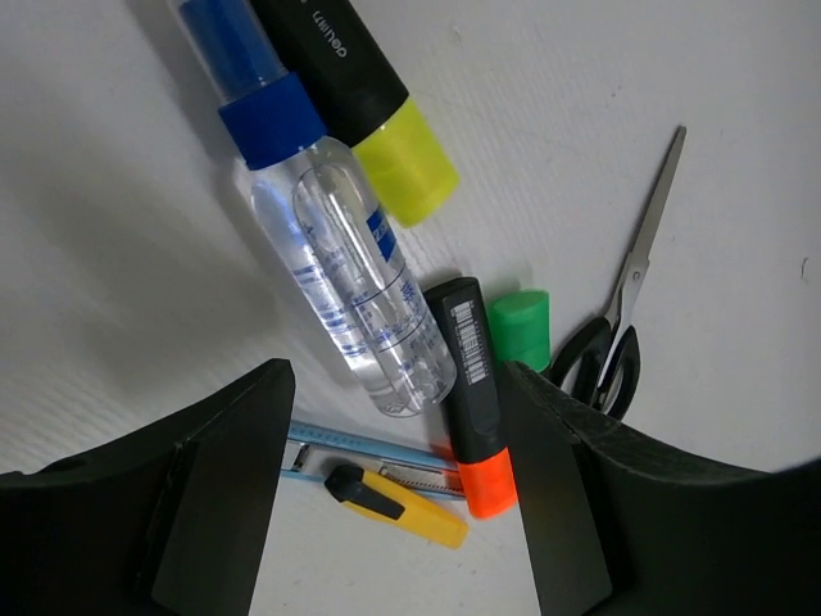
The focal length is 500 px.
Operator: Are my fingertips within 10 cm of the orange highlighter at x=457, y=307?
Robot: Yes
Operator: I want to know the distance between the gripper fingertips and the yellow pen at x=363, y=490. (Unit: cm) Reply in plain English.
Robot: The Euclidean distance from the gripper fingertips to the yellow pen at x=363, y=490 is 5.3 cm.
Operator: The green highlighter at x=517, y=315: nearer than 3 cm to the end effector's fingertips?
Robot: No
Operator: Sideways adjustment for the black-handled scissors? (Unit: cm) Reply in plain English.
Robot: Measured sideways from the fingers, the position of the black-handled scissors is 9.6 cm to the right.
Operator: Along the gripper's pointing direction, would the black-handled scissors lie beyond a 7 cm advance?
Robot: No
